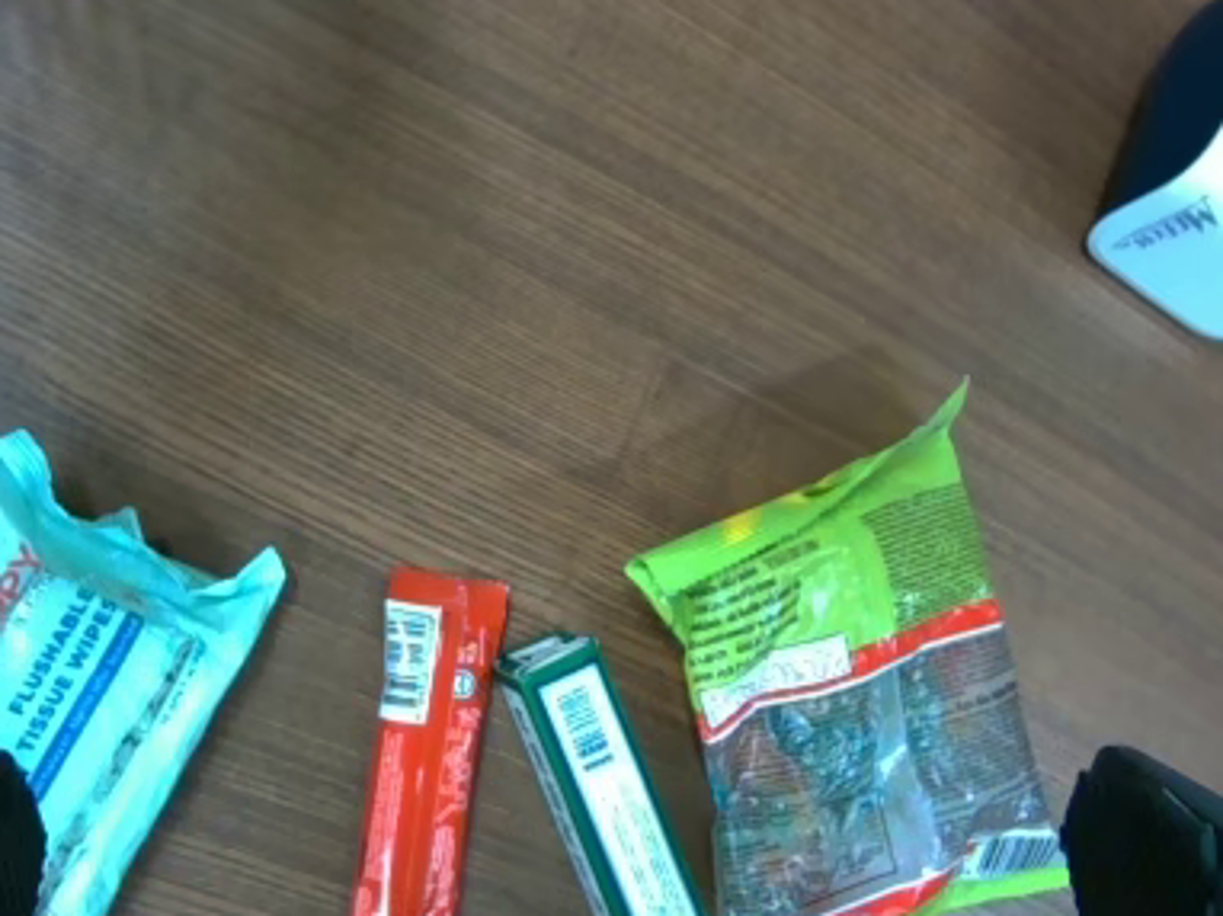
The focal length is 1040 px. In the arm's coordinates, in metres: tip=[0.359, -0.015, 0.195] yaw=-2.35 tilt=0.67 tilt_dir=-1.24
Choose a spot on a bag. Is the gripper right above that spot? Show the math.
Bag: at (824, 600)
Going straight down, the gripper lands at: (308, 654)
Gap right in the picture ≈ 0.143 m
Gap up in the picture ≈ 0.016 m
Picture right, in the arm's axes = (cos(yaw), sin(yaw)) = (cos(-2.35), sin(-2.35)) = (-0.703, -0.711)
Picture up, in the arm's axes = (-sin(yaw), cos(yaw)) = (0.711, -0.703)
Move = gap right × picture right + gap up × picture up = 0.143 × (-0.703, -0.711) + 0.016 × (0.711, -0.703) = (-0.089, -0.113) m
Target = tip + move = (0.359, -0.015) + (-0.089, -0.113) = (0.270, -0.128) m
Length of the move = √((-0.089)² + (-0.113)²) = 0.144 m
Lined up (within 0.02 m)? 0.144 ≥ 0.02, so no
